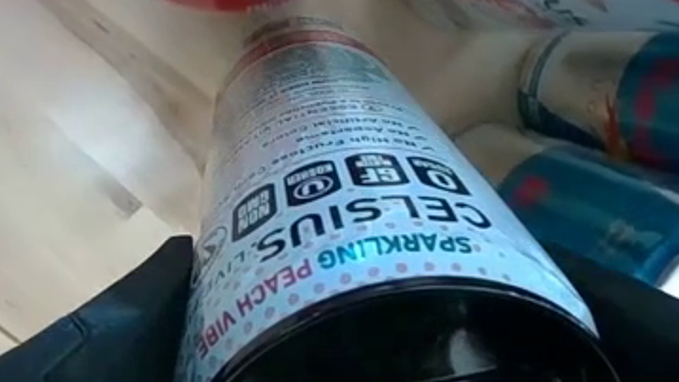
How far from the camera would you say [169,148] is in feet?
0.885

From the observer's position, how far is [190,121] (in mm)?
268

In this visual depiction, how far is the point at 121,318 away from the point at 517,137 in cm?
15.7

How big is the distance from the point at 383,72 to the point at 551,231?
0.055 m

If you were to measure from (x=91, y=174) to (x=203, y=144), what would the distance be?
0.050m

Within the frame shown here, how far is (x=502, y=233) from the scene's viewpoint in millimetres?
79

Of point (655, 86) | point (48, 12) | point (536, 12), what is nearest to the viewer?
point (536, 12)

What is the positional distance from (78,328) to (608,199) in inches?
4.51

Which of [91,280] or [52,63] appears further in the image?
[91,280]

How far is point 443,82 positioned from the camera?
0.237 metres

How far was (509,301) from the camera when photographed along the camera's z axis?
70 mm

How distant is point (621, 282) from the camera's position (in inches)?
3.43

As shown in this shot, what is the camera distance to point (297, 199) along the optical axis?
8.3 cm

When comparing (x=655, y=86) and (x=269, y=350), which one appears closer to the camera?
(x=269, y=350)

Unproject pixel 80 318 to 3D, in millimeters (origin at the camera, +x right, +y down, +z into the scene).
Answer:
(-32, 16, 75)

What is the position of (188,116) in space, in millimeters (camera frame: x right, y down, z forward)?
(-66, -33, 268)

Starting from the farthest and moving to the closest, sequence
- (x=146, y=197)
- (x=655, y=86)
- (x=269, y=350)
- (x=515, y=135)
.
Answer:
(x=146, y=197) → (x=515, y=135) → (x=655, y=86) → (x=269, y=350)

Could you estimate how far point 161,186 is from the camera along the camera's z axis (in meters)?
0.273

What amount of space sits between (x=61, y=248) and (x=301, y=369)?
0.235m

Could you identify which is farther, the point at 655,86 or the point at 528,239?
the point at 655,86

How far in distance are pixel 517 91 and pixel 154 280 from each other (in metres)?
0.191

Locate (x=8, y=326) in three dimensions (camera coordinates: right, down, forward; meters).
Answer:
(-0.150, 0.061, 0.277)

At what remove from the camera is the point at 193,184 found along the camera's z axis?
10.84 inches
